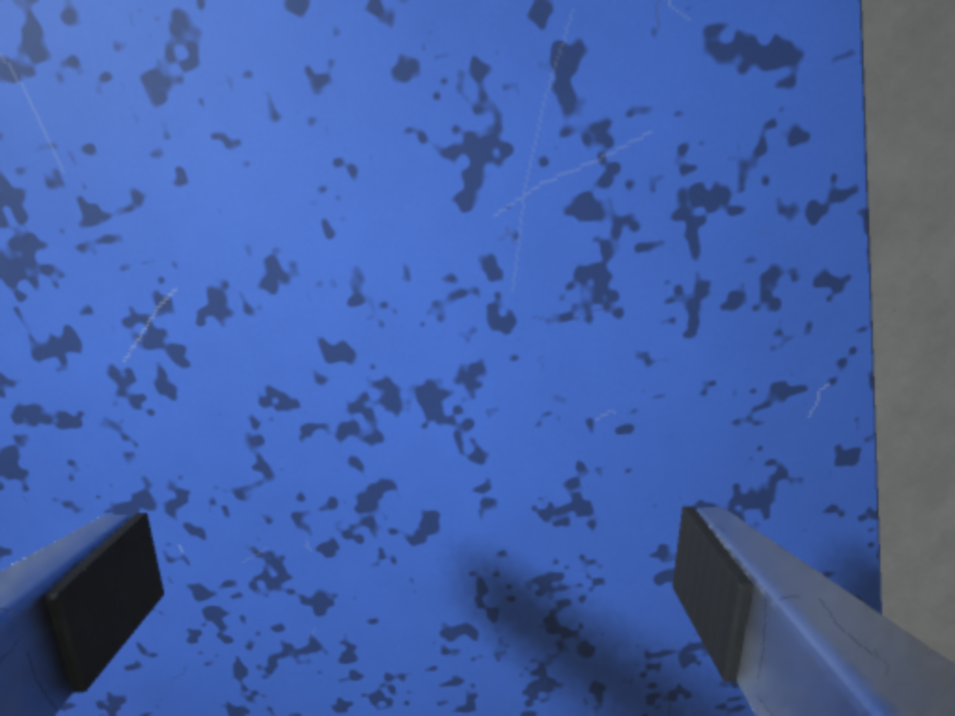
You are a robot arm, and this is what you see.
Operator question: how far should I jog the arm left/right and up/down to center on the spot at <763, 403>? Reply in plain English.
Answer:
Approximately 3.5 inches to the right and 0.4 inches up.
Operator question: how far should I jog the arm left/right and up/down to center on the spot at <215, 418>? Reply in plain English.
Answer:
Approximately 2.4 inches to the left and 0.3 inches up.
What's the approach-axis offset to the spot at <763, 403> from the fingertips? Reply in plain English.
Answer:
Around 1.8 inches to go.
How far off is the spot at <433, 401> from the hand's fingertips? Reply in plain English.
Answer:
About 1.9 inches from the spot at <433, 401>.
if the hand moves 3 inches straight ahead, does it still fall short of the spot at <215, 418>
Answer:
no
